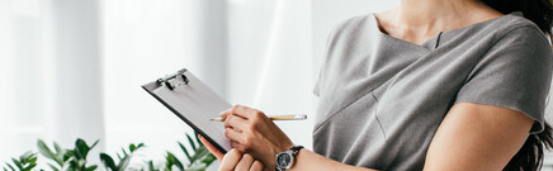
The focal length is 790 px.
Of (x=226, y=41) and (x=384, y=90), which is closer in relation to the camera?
(x=384, y=90)

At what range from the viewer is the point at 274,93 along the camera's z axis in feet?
11.0

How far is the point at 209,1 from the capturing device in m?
2.83

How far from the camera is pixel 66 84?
6.69 feet

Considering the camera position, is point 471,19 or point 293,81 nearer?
point 471,19

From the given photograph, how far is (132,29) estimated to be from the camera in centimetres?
239

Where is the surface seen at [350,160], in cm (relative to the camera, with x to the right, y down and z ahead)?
(12, 12, 128)

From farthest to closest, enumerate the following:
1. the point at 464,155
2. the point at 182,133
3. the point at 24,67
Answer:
1. the point at 182,133
2. the point at 24,67
3. the point at 464,155

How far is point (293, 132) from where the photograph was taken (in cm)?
339

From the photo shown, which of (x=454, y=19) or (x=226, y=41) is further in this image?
(x=226, y=41)

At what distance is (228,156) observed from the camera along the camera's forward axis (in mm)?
1206

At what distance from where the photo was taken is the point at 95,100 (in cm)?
213

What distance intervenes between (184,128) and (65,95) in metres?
0.67

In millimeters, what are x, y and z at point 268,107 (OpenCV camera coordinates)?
(-36, 90, 3314)

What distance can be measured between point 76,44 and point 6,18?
0.29 meters

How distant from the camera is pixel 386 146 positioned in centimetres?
123

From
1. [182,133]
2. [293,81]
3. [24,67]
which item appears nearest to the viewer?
[24,67]

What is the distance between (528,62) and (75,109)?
1.29 m

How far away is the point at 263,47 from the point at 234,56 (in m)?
0.19

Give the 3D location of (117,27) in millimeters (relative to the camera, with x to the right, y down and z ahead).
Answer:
(-477, -175, 2325)

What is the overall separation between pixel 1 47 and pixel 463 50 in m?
1.08

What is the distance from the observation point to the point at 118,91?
2.33 metres

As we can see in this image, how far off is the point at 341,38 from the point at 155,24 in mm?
1210
